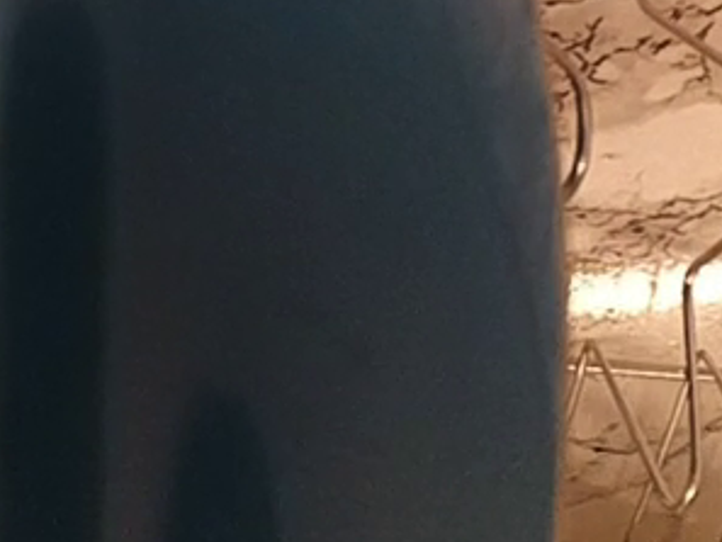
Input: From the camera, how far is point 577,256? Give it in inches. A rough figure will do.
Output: 9 inches
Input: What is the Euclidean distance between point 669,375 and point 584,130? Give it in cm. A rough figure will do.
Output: 8 centimetres
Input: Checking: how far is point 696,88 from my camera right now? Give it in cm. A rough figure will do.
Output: 20 centimetres
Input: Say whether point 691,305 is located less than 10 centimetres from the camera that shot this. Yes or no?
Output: no
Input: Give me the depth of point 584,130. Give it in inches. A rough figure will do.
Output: 9 inches
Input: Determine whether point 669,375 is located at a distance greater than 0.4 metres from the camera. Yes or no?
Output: no
